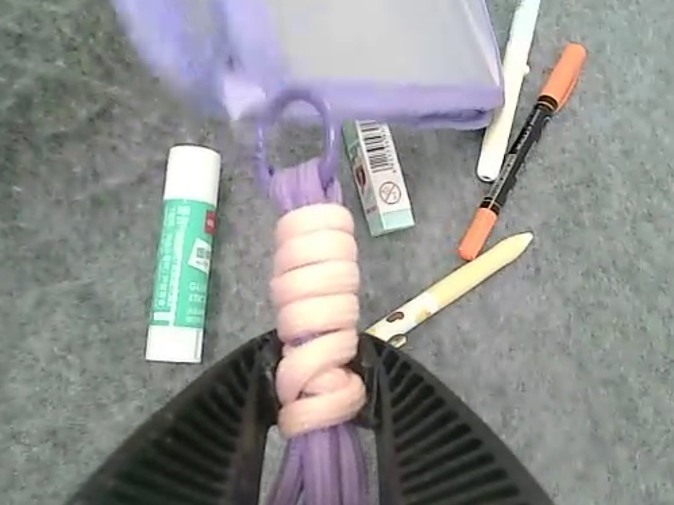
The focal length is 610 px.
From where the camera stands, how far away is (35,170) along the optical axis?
0.23m

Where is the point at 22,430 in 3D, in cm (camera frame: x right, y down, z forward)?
(-10.7, 6.1, 21.5)

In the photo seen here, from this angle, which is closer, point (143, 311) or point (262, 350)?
point (262, 350)

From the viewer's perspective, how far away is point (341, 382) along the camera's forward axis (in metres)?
0.12

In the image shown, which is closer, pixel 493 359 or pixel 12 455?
pixel 12 455

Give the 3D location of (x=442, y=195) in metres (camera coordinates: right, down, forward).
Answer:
(0.051, -0.028, 0.291)

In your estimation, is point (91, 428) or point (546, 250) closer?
point (91, 428)

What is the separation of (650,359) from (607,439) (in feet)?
0.17

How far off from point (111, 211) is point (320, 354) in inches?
5.89

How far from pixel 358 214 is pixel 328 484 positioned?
17.5 cm

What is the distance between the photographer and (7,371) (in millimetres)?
216

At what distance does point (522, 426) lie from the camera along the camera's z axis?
0.29 m

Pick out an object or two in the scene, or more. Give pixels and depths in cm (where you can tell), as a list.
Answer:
- pink coiled pull cord (314, 285)
- small eraser box (380, 178): 26.1 cm

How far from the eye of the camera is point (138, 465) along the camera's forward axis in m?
0.09

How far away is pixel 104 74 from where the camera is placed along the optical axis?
24.2cm

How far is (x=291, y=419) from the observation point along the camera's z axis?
0.11 m

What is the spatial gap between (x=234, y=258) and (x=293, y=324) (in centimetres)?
13.7

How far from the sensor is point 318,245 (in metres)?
0.12
